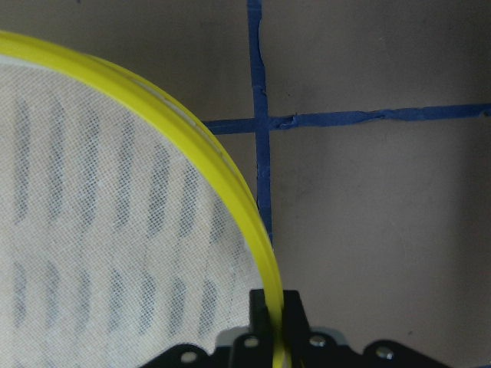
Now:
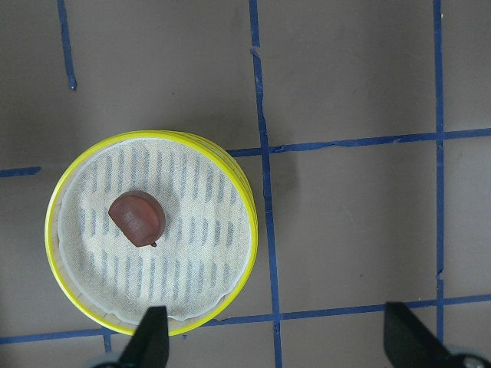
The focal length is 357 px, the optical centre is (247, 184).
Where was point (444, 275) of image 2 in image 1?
out of view
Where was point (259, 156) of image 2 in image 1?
[252, 135]
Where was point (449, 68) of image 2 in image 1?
out of view
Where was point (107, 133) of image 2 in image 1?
out of view
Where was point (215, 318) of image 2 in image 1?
out of view
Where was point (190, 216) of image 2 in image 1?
[110, 269]
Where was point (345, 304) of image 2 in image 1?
out of view
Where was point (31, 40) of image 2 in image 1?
out of view
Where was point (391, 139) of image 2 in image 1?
[476, 112]
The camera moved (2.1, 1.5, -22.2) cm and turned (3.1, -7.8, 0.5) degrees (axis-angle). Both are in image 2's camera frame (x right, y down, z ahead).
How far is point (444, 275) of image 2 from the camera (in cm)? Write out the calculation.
In image 1: out of view, so can't triangulate
Depth ~ 49.9 cm
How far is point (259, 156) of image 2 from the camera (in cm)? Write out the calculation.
In image 1: (252, 135)
Lens distortion: small
Corrected for the turn = (252, 135) rotated by (-3.1, 7.8, -0.5) degrees = (300, 154)
Parallax in x = 300 - 259 = 41 px
Pixels from centre = 300 - 247 = 53 px
Depth = (focal length * move right - pixels from centre * move ahead) / parallax = (357 * 2.1 - 53 * (-22.2)) / 41 = (749.7 - (-1176.6)) / 41 = 1926.3 / 41 = 47.0 cm
